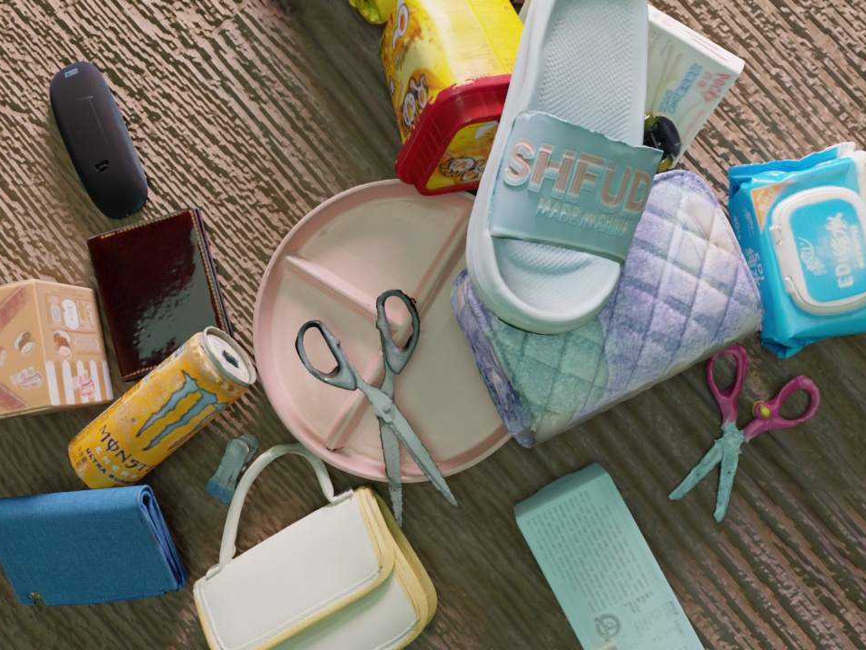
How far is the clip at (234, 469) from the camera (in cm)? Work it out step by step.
Opposite edges: (247, 434), (216, 498)
Actual span across the line of sight ≈ 5.6 cm
Span in pixels = √((247 − 216)² + (498 − 434)²) = 71 px
Focal length ≈ 830 px
Distance from the camera = focal length × actual span / span in pixels = 830 × 5.6 / 71 = 65.5 cm
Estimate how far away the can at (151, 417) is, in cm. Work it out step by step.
Opposite edges: (81, 479), (240, 345)
Actual span across the line of sight ≈ 15.8 cm
Span in pixels = √((240 − 81)² + (479 − 345)²) = 208 px
Distance from the camera = focal length × actual span / span in pixels = 830 × 15.8 / 208 = 63.0 cm
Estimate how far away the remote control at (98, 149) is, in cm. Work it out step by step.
Opposite edges: (66, 66), (129, 216)
Actual span across the line of sight ≈ 13.2 cm
Span in pixels = √((129 − 66)² + (216 − 66)²) = 163 px
Distance from the camera = focal length × actual span / span in pixels = 830 × 13.2 / 163 = 67.2 cm
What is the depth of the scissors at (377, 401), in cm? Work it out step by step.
Opposite edges: (377, 299), (455, 506)
Actual span across the line of sight ≈ 16.4 cm
Span in pixels = √((455 − 377)² + (506 − 299)²) = 221 px
Distance from the camera = focal length × actual span / span in pixels = 830 × 16.4 / 221 = 61.6 cm
